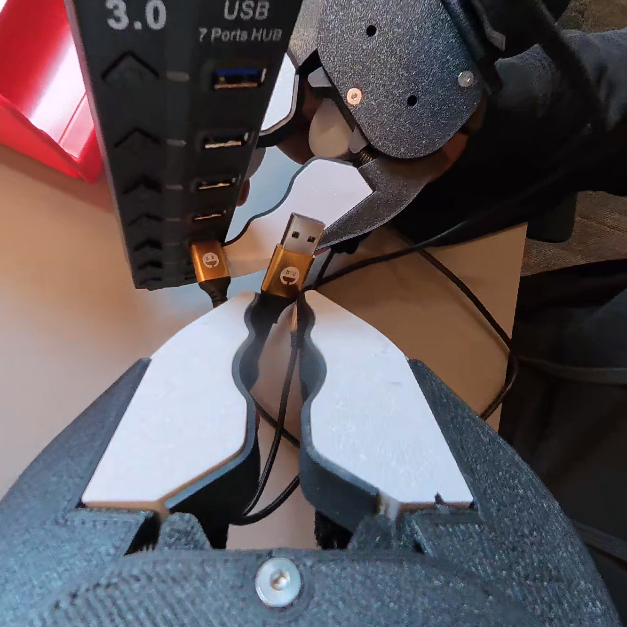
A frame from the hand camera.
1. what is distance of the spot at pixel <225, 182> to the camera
5.3 inches
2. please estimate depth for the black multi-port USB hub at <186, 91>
3.6 inches
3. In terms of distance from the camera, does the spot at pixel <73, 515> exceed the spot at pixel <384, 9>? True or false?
False
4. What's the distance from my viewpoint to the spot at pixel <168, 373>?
3.4 inches
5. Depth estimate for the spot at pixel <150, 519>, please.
2.3 inches
